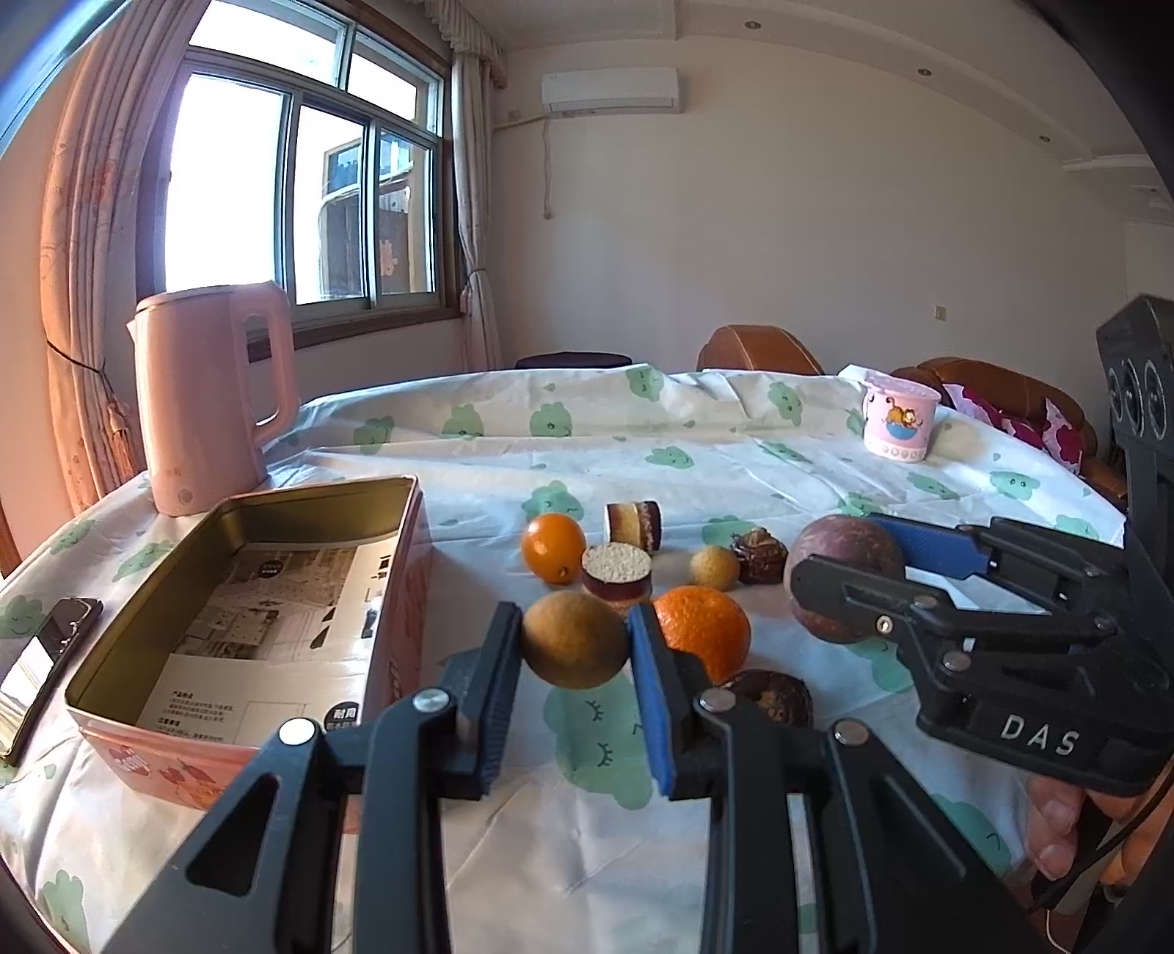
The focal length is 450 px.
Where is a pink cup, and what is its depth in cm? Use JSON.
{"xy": [899, 409], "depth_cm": 39.5}
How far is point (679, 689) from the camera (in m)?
0.082
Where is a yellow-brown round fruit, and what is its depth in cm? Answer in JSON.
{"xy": [572, 637], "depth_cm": 10.3}
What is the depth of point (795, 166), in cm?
180.5
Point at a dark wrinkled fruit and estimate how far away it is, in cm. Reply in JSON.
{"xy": [853, 541], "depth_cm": 12.6}
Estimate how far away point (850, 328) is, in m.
2.145
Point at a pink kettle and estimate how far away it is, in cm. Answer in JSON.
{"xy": [202, 432], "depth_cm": 30.9}
